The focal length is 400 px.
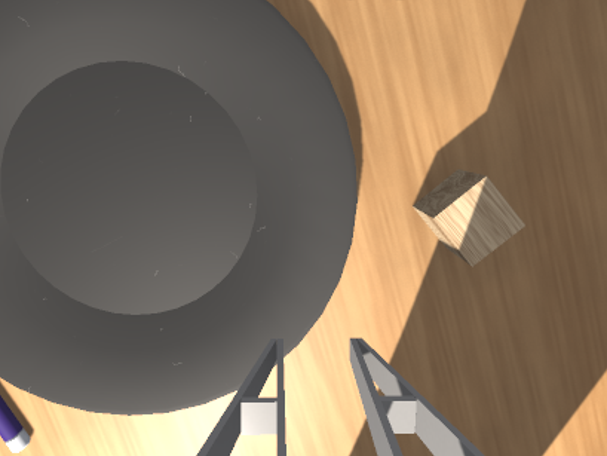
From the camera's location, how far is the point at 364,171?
216mm

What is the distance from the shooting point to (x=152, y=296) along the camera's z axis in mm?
222

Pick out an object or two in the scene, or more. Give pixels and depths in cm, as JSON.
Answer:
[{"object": "cube", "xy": [469, 216], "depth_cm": 19.3}, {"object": "plate", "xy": [115, 176], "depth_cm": 20.5}]

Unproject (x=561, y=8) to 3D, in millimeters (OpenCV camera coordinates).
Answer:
(129, -111, 201)

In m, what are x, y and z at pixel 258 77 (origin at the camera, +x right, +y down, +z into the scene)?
(-0.022, -0.074, 0.190)

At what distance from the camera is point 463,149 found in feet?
0.709

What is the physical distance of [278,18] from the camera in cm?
17.7

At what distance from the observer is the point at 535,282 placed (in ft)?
0.776

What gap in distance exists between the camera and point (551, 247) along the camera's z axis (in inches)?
9.13

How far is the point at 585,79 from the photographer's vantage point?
21.1cm

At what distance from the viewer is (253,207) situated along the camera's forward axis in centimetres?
21.3
